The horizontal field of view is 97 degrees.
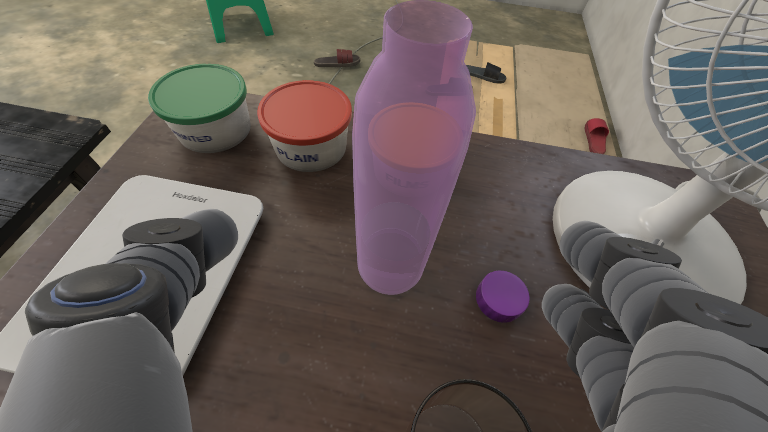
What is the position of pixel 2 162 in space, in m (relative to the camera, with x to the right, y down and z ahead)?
(-0.729, -0.102, 0.661)

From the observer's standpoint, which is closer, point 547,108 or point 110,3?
point 547,108

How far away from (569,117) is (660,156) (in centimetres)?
50.3

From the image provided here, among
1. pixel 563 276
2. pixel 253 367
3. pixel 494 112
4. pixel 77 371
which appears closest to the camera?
pixel 77 371

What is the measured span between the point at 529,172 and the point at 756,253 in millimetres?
278

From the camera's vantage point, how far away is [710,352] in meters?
0.063

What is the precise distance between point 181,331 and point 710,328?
35.7cm

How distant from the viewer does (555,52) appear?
7.004 feet

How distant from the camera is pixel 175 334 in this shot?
31.1 centimetres

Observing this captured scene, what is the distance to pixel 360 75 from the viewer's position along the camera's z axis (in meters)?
1.894

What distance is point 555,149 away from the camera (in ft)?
1.651

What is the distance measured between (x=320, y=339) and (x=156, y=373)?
0.925 feet

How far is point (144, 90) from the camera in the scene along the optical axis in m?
1.722

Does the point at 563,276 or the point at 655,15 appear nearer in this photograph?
the point at 655,15

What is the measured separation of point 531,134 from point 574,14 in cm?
142.6

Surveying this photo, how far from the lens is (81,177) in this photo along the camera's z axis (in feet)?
2.490

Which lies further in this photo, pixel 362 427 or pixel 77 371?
pixel 362 427

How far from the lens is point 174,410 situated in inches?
2.45

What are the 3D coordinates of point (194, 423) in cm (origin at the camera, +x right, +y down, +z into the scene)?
(-15.8, 17.3, 28.9)

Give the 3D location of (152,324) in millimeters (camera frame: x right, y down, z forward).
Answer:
(-53, 25, 79)

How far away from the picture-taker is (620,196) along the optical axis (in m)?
0.418

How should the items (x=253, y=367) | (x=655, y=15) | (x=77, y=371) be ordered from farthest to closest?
(x=253, y=367) → (x=655, y=15) → (x=77, y=371)

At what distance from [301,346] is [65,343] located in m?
0.281
